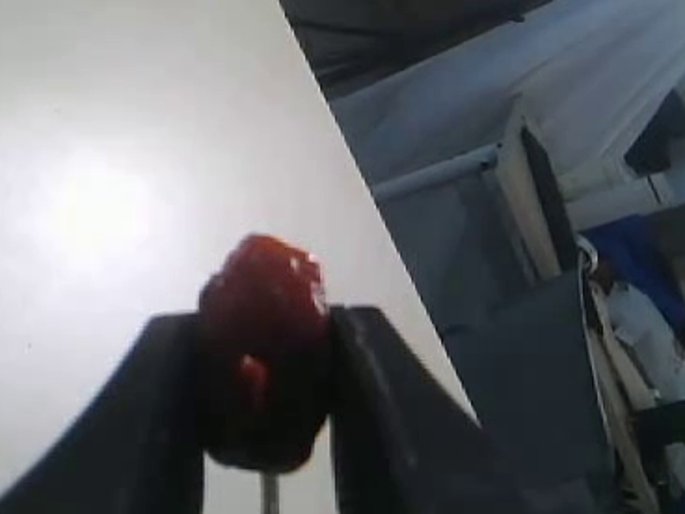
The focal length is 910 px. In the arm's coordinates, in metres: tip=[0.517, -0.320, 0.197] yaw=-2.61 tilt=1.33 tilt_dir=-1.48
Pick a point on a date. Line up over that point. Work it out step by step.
Date: at (265, 321)
Going straight down, the gripper lands at: (264, 377)
Offset right in the picture ≈ -0.011 m
Offset up in the picture ≈ 0.002 m
Picture right, in the arm's axes = (cos(yaw), sin(yaw)) = (cos(-2.61), sin(-2.61)) = (-0.862, -0.507)
Picture up, in the arm's axes = (-sin(yaw), cos(yaw)) = (0.507, -0.862)
Move = offset right × picture right + offset up × picture up = -0.011 × (-0.862, -0.507) + 0.002 × (0.507, -0.862) = (0.010, 0.004) m
Goal = tip + move = (0.517, -0.320) + (0.010, 0.004) = (0.527, -0.316) m
Distance to move = √(0.010² + 0.004²) = 0.011 m
Lined up already (within 0.02 m)? 0.011 < 0.02, so yes
